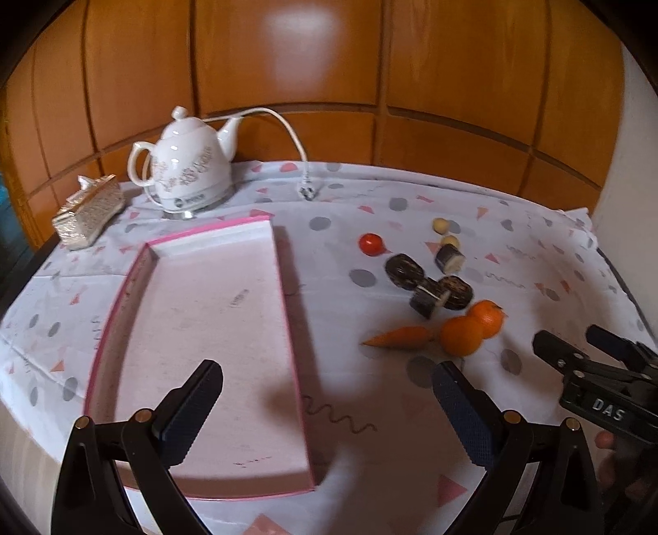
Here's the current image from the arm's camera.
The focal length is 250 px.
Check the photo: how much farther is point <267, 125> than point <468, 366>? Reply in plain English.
I'd say 9.0 inches.
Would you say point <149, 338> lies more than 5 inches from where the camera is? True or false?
true
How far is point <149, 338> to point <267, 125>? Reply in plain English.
About 17.4 inches, straight-line.
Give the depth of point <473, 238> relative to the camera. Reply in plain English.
Depth: 14.2 inches.
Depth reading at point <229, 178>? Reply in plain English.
I'd estimate 16.5 inches.
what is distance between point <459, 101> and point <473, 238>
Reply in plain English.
11.6 inches or so.
